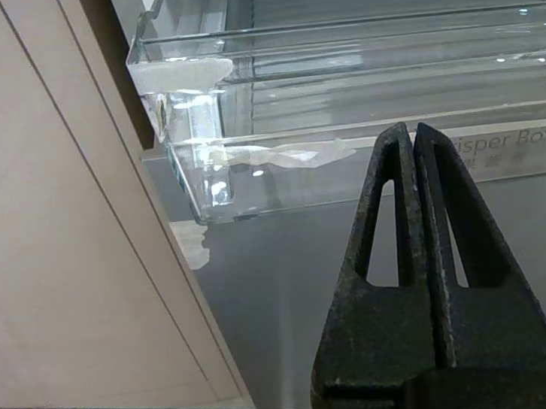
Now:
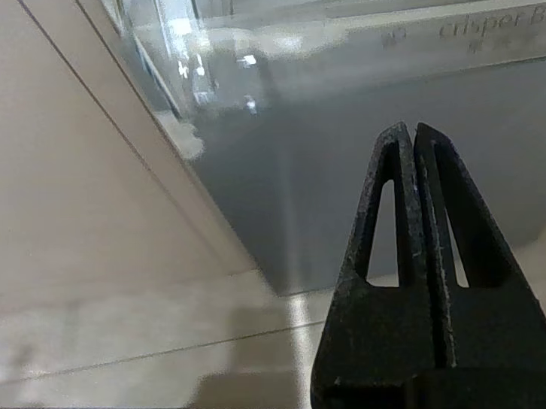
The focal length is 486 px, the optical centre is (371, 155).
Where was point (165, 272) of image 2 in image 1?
[150, 397]
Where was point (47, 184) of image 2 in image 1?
[48, 293]
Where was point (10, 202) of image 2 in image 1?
[6, 311]
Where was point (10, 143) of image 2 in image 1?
[21, 250]
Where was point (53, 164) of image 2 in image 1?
[57, 272]
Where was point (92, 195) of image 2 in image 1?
[89, 306]
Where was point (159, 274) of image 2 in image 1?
[143, 398]
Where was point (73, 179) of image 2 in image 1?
[74, 288]
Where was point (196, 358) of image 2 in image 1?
out of view
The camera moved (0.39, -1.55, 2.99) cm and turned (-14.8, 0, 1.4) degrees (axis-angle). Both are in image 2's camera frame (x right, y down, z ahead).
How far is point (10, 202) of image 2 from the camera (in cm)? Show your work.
Match in image 1: (6, 311)
Lens distortion: too large to triangulate
Depth by eye ≈ 76.2 cm
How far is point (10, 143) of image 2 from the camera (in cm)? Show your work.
Match in image 1: (21, 250)
Lens distortion: small
With the camera's turn undone = (21, 250) rotated by (14.8, 0, -1.4) degrees = (28, 132)
Disparity in x = 28 - 10 = 18 px
Pixels from centre = 28 - 371 = -343 px
Depth = (focal length · move right - pixels from centre · move ahead) / disparity = (486 · 0.39 - (-343) · 2.99) / 18 = (189.54 - (-1025.57)) / 18 = 1215.11 / 18 = 67.5 cm
